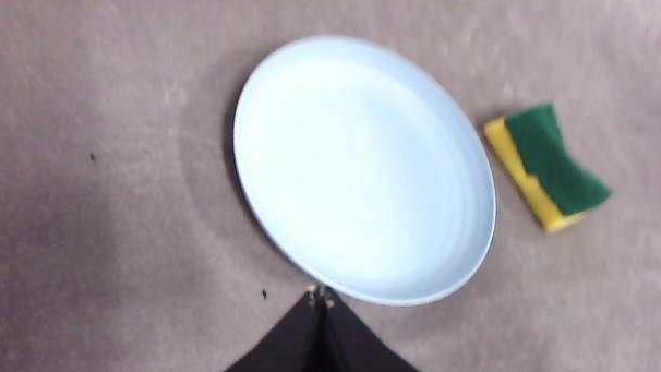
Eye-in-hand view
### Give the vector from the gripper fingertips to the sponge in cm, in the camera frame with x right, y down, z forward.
[19.9, -4.4, 29.5]

